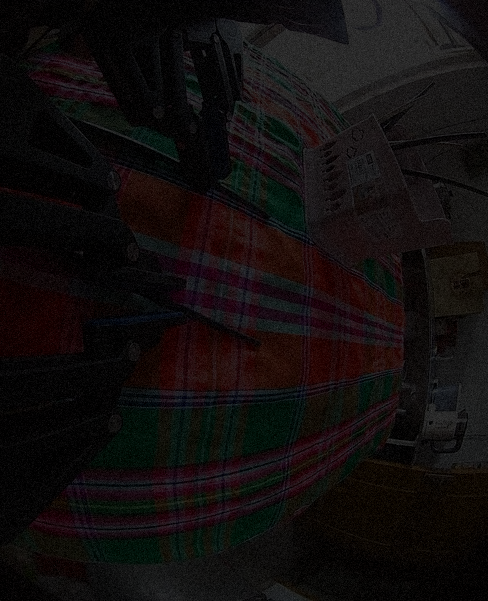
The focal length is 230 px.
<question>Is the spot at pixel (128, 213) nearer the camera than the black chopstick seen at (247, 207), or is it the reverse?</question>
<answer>spot at pixel (128, 213)</answer>
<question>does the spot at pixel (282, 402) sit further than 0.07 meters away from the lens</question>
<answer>yes</answer>
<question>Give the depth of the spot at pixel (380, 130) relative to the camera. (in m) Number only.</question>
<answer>0.152</answer>
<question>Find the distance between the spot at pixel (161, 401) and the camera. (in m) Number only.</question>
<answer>0.116</answer>
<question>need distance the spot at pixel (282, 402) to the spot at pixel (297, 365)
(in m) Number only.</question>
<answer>0.033</answer>
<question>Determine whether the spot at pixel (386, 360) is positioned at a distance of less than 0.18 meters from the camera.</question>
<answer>no</answer>
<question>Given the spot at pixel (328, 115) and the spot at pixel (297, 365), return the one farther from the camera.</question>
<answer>spot at pixel (328, 115)</answer>
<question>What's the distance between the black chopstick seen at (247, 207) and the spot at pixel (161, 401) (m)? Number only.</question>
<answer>0.150</answer>
